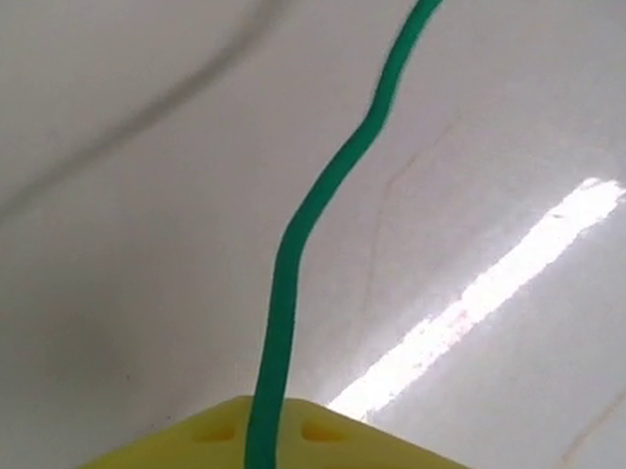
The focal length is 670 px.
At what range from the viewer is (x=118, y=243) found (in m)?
0.12

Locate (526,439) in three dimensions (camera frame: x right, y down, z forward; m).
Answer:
(0.043, 0.042, 0.144)

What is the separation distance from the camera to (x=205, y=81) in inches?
4.81

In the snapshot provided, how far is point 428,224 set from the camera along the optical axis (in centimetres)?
13.4

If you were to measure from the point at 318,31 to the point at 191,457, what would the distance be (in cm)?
8.2

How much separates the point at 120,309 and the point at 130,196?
0.84 inches

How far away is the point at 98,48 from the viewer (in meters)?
0.12

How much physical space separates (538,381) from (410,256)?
3.8 centimetres

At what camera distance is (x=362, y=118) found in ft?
0.42

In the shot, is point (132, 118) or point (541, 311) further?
point (541, 311)

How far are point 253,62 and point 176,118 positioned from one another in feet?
0.06

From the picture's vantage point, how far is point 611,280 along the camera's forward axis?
0.471 feet

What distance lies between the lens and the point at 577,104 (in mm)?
137

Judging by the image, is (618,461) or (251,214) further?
(618,461)

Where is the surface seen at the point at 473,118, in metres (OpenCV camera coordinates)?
(0.031, -0.023, 0.133)

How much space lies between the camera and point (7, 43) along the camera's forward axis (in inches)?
4.50

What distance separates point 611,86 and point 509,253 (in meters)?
0.04

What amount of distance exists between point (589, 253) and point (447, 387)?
40mm

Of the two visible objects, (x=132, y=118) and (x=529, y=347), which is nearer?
(x=132, y=118)

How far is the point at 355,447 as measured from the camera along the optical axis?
0.08 m

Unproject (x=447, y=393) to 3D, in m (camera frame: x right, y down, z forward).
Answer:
(0.027, 0.032, 0.140)
